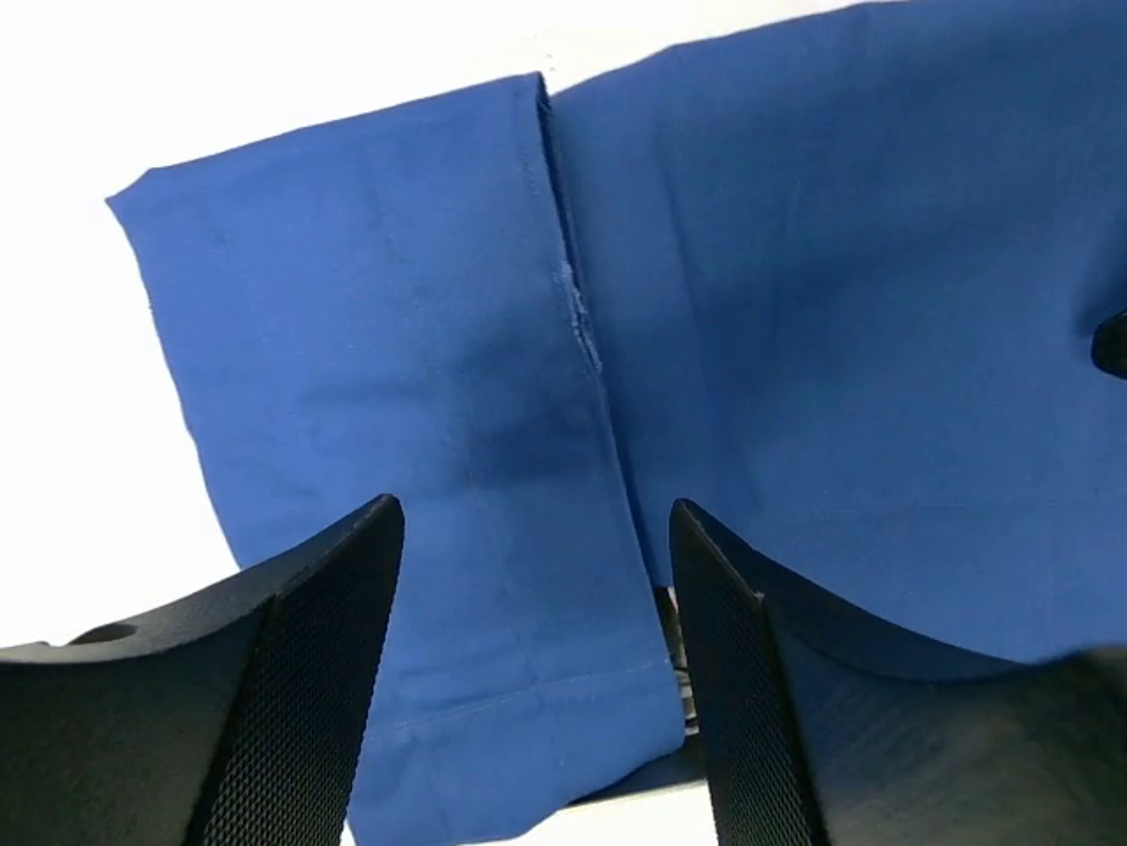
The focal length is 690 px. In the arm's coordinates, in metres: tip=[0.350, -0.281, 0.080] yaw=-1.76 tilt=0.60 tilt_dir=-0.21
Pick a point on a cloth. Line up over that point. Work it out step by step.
Cloth: at (832, 277)
Going straight down, the gripper lands at: (537, 462)
Offset right in the image ≈ 0.083 m
Offset up in the image ≈ 0.046 m
Image right, in the arm's axes = (cos(yaw), sin(yaw)) = (cos(-1.76), sin(-1.76)) = (-0.188, -0.982)
Image up, in the arm's axes = (-sin(yaw), cos(yaw)) = (0.982, -0.188)
Move = offset right * image right + offset up * image up = 0.083 * (-0.188, -0.982) + 0.046 * (0.982, -0.188) = (0.030, -0.090) m
Goal = tip + move = (0.350, -0.281) + (0.030, -0.090) = (0.380, -0.371) m
Length of the move = sqrt(0.030^2 + (-0.090)^2) = 0.095 m
Lined up before moving (within 0.02 m)? 0.095 >= 0.02, so no
